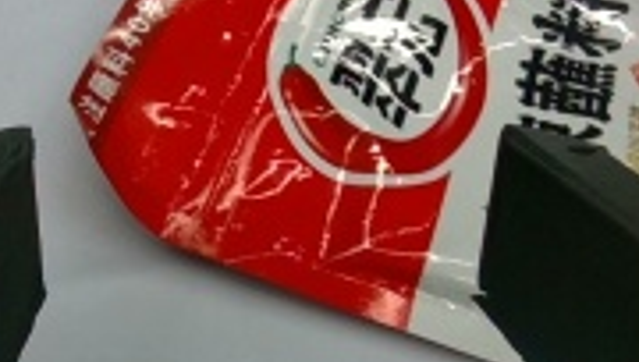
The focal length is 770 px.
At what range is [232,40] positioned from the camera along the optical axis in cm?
22.0

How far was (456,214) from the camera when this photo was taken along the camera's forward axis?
0.677ft

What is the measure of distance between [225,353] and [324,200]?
0.156 feet

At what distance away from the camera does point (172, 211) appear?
192 mm

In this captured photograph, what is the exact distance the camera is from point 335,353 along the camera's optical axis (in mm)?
189

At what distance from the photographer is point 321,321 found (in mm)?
193

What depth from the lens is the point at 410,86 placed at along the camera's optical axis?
0.229 metres

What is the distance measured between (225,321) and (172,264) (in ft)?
0.068

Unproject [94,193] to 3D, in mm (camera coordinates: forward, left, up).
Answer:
(203, 61, -3)

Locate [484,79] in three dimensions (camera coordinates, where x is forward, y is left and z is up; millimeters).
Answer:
(236, -47, 29)

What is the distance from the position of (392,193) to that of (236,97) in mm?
50

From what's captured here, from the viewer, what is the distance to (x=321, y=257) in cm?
19.5

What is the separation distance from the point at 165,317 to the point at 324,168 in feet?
0.190

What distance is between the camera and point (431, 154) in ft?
0.714

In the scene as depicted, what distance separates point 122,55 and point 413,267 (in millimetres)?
95

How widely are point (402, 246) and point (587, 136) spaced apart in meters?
0.065

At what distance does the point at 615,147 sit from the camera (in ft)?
0.726

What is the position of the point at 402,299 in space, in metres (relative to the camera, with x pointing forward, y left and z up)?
(0.194, -0.020, -0.030)
